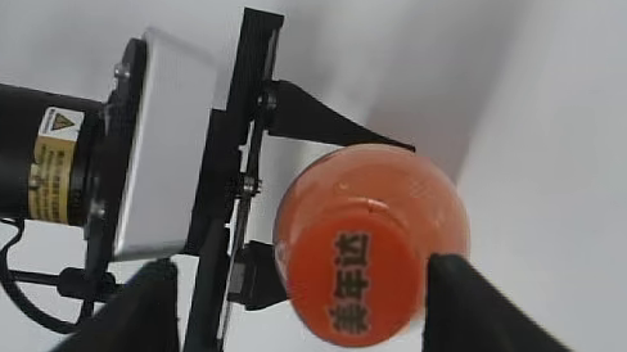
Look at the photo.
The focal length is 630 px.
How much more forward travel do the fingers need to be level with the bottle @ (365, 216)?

1.9 cm along the approach axis.

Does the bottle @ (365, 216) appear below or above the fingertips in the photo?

The bottle @ (365, 216) appears above the fingertips in the photo.

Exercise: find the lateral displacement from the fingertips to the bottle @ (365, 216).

Should be 1.4 cm to the right.

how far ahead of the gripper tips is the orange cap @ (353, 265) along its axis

Roughly 1.3 cm ahead of the tips.

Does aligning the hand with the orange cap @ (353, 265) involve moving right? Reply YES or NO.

YES.

